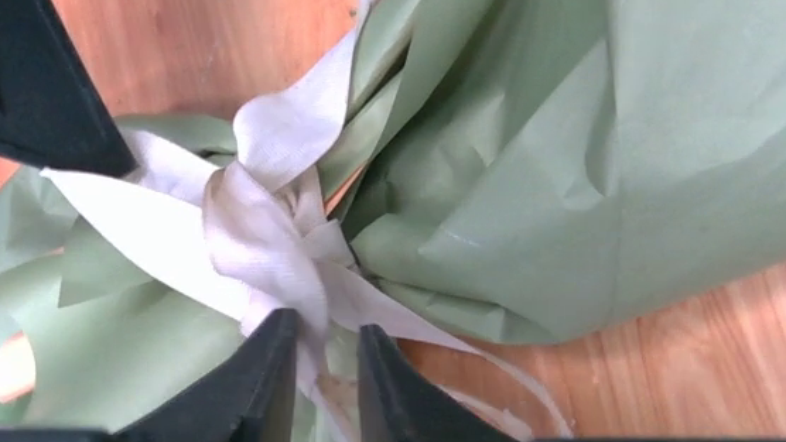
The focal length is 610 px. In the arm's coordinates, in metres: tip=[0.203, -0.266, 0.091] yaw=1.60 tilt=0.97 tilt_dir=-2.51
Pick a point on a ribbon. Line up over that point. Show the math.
Ribbon: pixel (262, 228)
Where the gripper would land: (326, 330)
Error right in the picture ~ -0.016 m
Error up in the picture ~ 0.024 m
Picture right, in the arm's axes = (cos(yaw), sin(yaw)) = (cos(1.60), sin(1.60)) = (-0.029, 1.000)
Picture up, in the arm's axes = (-sin(yaw), cos(yaw)) = (-1.000, -0.029)
Move = error right * picture right + error up * picture up = -0.016 * (-0.029, 1.000) + 0.024 * (-1.000, -0.029) = (-0.024, -0.017) m
New position = tip + move = (0.203, -0.266) + (-0.024, -0.017) = (0.179, -0.283) m
Length of the move = sqrt((-0.024)**2 + (-0.017)**2) = 0.029 m
Lined up to begin with (within 0.02 m)? 0.029 >= 0.02, so no
